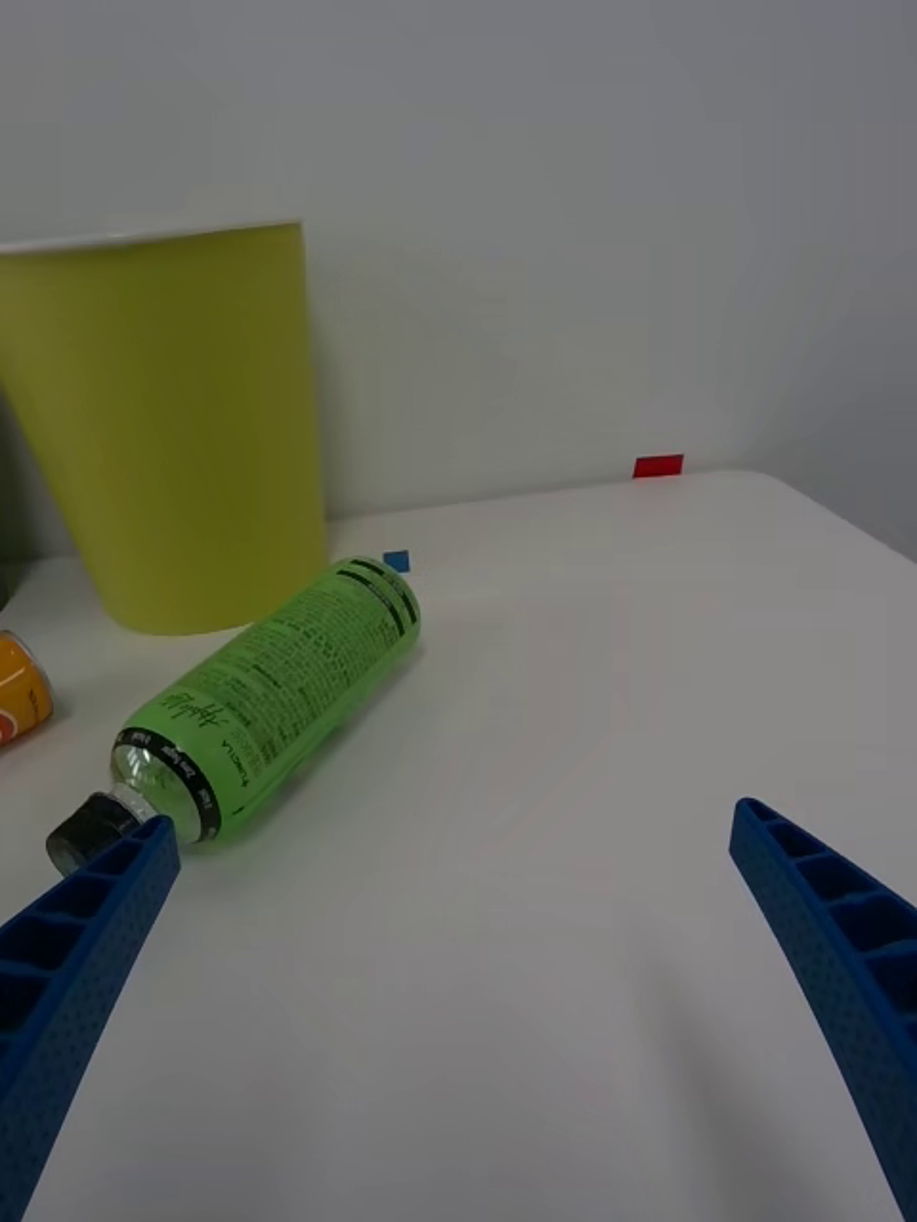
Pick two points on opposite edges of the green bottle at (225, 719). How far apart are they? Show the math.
Actual size ≈ 6.3 cm
Edge pixels: (182, 676), (286, 780)
Apparent size = sqrt((286 - 182)^2 + (780 - 676)^2) = 147 px
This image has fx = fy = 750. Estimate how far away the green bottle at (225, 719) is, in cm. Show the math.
Distance = focal length * actual size / apparent size = 750 * 6.3 / 147 = 32.1 cm
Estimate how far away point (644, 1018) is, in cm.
23.3
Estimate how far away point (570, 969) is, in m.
0.250
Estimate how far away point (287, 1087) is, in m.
0.224
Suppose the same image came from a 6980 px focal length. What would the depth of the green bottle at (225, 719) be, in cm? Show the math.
Distance = focal length * actual size / apparent size = 6980 * 6.3 / 147 = 299.1 cm
